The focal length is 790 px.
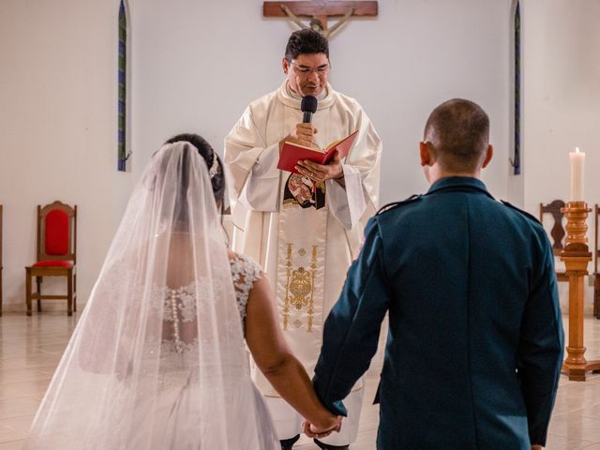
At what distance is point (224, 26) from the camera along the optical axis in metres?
9.78

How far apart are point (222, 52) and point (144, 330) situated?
323 inches

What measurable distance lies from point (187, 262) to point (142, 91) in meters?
8.09

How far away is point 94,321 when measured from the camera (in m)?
2.05

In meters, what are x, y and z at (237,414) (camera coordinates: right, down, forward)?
(-0.16, 0.48, 1.99)

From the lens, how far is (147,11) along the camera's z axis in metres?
9.71

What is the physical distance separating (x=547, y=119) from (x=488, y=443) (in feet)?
25.9

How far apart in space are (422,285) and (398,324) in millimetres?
122

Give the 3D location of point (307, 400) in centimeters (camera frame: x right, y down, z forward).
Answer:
(2, 46, 208)

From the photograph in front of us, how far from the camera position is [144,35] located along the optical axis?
31.9 feet

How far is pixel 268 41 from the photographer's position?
977 centimetres

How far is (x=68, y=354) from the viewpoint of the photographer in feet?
6.89

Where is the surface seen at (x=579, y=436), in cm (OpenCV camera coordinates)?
(139, 105, 393)

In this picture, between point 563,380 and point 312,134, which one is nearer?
point 312,134

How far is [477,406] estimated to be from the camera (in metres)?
1.77

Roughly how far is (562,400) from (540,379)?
311 centimetres

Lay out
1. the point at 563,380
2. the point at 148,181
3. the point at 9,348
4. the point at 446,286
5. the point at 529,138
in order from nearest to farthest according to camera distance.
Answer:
the point at 446,286 → the point at 148,181 → the point at 563,380 → the point at 9,348 → the point at 529,138

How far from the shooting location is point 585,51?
9.09m

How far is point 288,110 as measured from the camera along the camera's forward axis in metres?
3.72

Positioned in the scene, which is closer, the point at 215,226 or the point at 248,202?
the point at 215,226

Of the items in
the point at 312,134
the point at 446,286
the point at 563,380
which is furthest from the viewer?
the point at 563,380

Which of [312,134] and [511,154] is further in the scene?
[511,154]

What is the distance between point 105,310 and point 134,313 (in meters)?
0.10
